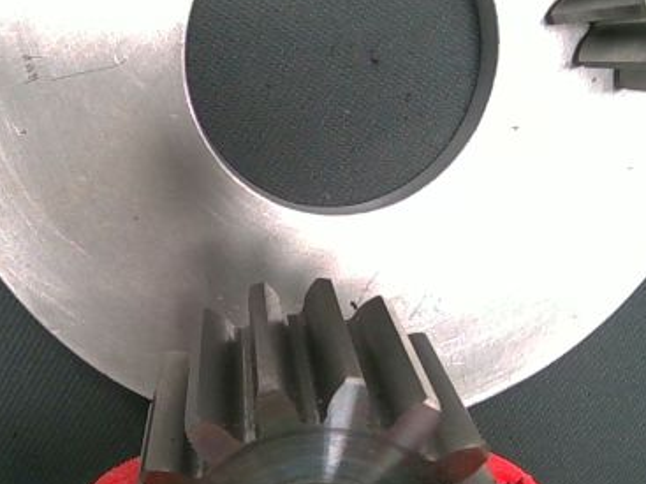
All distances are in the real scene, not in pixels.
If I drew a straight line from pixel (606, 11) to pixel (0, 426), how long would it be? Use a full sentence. Pixel (0, 426) lies at a distance from pixel (606, 11) of about 131 millimeters.
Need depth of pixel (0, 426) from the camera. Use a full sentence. Measured from the camera, pixel (0, 426) is 132 millimeters away.
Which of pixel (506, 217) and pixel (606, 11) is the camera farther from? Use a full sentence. Comparing pixel (606, 11) and pixel (506, 217), the more distant object is pixel (506, 217).
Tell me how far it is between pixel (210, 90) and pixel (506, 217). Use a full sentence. The distance of pixel (210, 90) from pixel (506, 217) is about 58 millimeters.
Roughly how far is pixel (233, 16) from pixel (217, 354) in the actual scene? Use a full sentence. A straight line from pixel (233, 16) to pixel (217, 354) would be 65 millimeters long.
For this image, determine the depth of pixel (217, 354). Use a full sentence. The distance between the lens and pixel (217, 354) is 84 millimeters.
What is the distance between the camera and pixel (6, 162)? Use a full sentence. Pixel (6, 162) has a depth from the camera of 115 millimeters.
